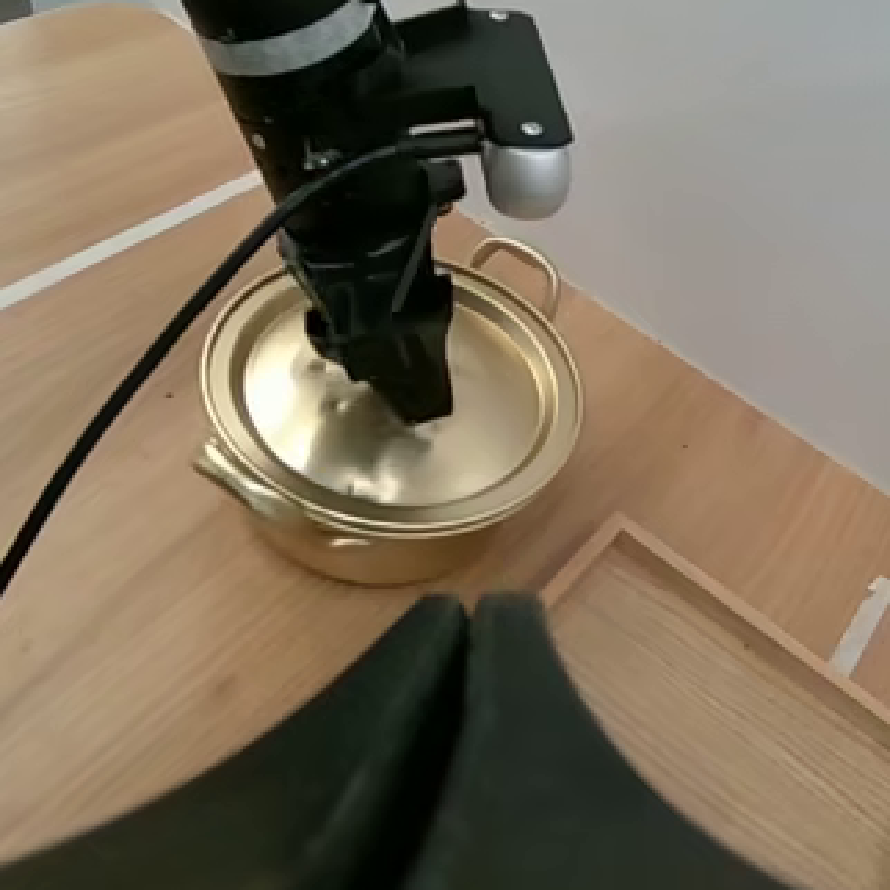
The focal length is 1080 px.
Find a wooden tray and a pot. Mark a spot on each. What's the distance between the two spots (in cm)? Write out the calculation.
Wooden tray: pixel (742, 728), depth: about 47.7 cm
Pot: pixel (374, 498), depth: about 43.9 cm
Difference across the image: about 19.0 cm
Depth difference = 47.7 - 43.9 = 3.8 cm
Total distance = sqrt(difference across the image^2 + depth difference^2) = sqrt(19.0^2 + 3.8^2) = 19.4 cm
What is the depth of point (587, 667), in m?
0.478
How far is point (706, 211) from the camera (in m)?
0.598
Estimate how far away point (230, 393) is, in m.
0.457
